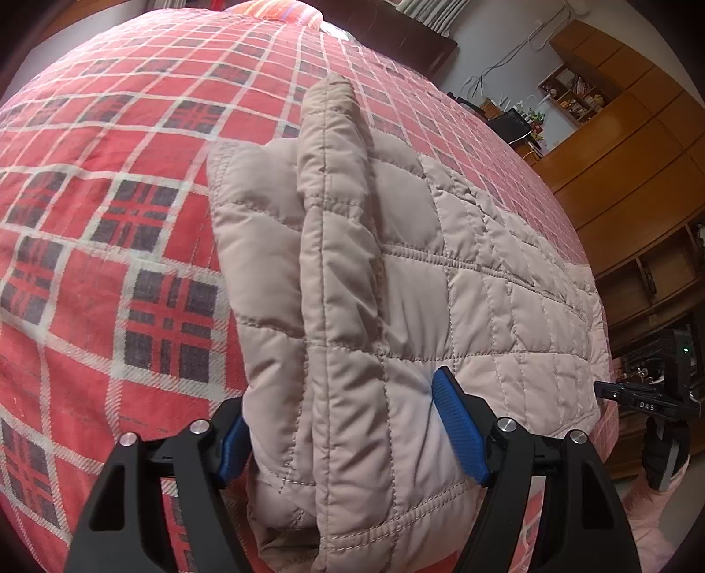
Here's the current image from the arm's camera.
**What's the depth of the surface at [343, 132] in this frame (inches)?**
5.1 in

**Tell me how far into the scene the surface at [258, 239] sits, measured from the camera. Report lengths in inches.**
4.0 in

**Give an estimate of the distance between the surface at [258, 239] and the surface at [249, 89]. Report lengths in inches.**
6.9 in

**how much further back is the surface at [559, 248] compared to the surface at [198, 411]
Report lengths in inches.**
13.4 in

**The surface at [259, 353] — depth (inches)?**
3.4 in

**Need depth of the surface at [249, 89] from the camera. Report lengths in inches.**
6.6 in

